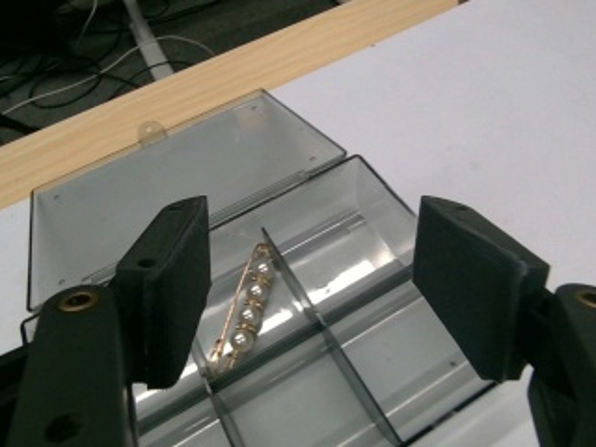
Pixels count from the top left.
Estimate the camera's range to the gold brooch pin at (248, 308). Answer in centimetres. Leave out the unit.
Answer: 21.3
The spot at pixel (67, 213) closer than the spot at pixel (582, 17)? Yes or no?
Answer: yes
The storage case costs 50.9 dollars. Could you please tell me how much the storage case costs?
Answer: 50.9 dollars
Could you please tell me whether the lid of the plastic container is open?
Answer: Yes, the lid of the container is open.
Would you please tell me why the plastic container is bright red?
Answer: The plastic container is actually see-through with a greyish tint, not bright red.
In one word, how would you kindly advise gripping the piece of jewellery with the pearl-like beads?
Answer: Gently
